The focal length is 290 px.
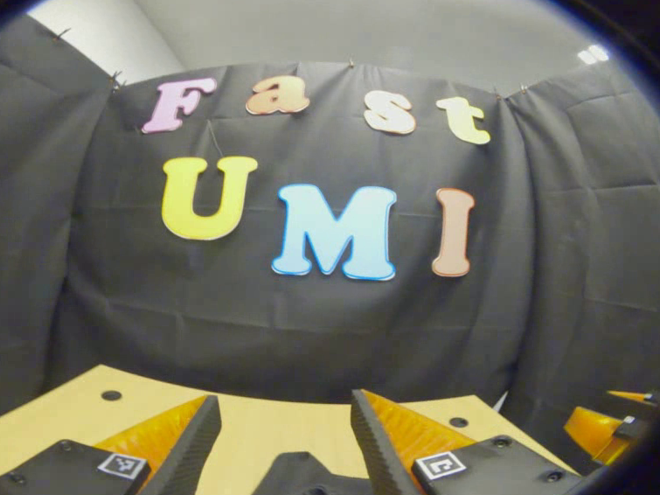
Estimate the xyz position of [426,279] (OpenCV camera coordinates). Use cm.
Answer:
(30.2, 10.6, 83.0)

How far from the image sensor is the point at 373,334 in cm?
79.7

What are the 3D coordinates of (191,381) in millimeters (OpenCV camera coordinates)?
(-464, 523, 768)

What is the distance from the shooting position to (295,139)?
87.8 cm

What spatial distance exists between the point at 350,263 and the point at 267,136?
0.559 metres

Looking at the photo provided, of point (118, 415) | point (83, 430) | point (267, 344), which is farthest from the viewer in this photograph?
point (267, 344)

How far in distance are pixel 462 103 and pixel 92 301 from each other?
5.887 feet

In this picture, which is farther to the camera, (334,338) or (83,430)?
(334,338)

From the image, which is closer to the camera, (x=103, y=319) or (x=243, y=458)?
(x=243, y=458)

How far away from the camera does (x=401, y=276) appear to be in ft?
2.690

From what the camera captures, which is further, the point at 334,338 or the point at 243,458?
the point at 334,338

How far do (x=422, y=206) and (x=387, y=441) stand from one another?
0.850 meters

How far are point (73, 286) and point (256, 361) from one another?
0.907m

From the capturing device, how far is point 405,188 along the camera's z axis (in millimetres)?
856

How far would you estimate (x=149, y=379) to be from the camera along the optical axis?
61.8cm

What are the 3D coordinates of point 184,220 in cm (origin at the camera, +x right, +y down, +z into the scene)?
(-48.4, -11.1, 84.3)

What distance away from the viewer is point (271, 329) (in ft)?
2.621

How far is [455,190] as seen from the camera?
2.824 feet

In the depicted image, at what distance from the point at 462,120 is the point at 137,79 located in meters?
1.592

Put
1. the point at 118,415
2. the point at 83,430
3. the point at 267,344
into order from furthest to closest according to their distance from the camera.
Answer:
the point at 267,344 > the point at 118,415 > the point at 83,430

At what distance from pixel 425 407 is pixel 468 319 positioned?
0.343m

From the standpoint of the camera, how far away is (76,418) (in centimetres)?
30.4

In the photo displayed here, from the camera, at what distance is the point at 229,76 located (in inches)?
35.92
